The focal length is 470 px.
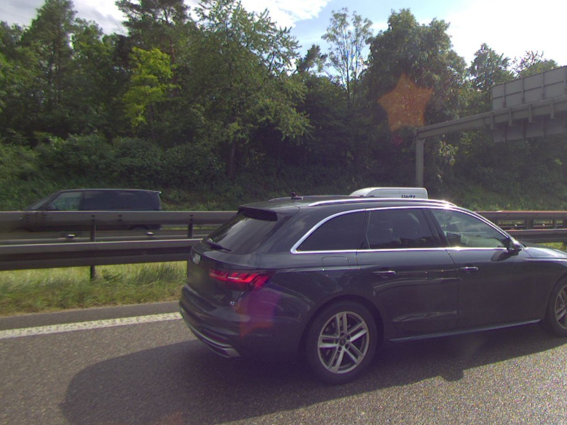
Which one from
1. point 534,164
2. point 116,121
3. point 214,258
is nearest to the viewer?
point 214,258

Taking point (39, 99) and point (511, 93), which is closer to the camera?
point (511, 93)

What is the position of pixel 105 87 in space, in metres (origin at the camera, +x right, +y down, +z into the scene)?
(-14.61, -10.06, 41.63)

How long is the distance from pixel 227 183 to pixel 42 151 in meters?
11.5

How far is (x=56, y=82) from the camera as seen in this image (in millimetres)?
46877

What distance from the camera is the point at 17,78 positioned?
131 ft

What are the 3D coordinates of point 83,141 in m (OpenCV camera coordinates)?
(-12.38, -4.33, 31.57)

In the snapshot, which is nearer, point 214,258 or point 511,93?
point 214,258

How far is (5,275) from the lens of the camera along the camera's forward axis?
24.0 feet

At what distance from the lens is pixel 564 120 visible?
2317cm

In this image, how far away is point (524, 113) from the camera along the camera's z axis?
81.2 feet

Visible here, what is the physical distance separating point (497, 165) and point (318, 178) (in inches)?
876

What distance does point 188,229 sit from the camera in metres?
3.41

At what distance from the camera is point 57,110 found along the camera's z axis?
37.3m

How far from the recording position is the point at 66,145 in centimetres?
3136

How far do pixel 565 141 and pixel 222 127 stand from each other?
40.4 metres

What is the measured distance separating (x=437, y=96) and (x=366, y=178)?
9050 millimetres

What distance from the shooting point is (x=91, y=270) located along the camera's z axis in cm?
725

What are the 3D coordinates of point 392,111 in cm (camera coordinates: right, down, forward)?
(1106, -985, 4641)

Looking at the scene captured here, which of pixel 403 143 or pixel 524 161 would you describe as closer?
pixel 403 143

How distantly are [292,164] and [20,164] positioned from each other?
18.0 meters

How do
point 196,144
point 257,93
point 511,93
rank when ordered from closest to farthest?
point 511,93 → point 257,93 → point 196,144

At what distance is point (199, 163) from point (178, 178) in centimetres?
181
